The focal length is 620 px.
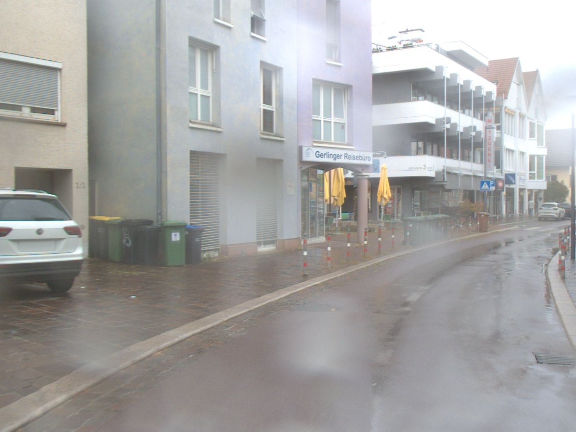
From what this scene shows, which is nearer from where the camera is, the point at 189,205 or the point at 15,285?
the point at 15,285

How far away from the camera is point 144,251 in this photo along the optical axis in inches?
616

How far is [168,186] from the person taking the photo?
15.8m

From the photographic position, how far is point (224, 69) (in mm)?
17603

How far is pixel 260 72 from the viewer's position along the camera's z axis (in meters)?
19.2

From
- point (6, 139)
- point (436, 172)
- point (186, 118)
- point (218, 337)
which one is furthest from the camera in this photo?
point (436, 172)

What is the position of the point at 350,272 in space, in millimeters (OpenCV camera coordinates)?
(1482, 1288, 14845)

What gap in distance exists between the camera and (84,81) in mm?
16518

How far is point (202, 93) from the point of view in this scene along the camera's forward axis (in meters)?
17.3

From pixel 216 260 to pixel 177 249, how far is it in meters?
1.64

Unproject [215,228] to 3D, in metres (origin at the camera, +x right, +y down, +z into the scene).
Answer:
(-2.06, 0.33, 17.90)

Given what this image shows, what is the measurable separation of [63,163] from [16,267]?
7241 millimetres

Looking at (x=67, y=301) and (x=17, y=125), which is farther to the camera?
(x=17, y=125)

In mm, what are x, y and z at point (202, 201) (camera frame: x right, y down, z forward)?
(-2336, -382, 17306)

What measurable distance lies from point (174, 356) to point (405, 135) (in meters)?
39.5

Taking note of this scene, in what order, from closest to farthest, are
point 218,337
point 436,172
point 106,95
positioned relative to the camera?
point 218,337 → point 106,95 → point 436,172

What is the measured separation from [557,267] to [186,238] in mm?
9742

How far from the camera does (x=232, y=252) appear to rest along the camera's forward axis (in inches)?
705

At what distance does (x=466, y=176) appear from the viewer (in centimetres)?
4654

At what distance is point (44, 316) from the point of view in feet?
31.3

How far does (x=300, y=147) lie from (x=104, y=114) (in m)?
6.74

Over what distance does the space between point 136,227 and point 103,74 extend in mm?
4650

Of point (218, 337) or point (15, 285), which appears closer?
point (218, 337)
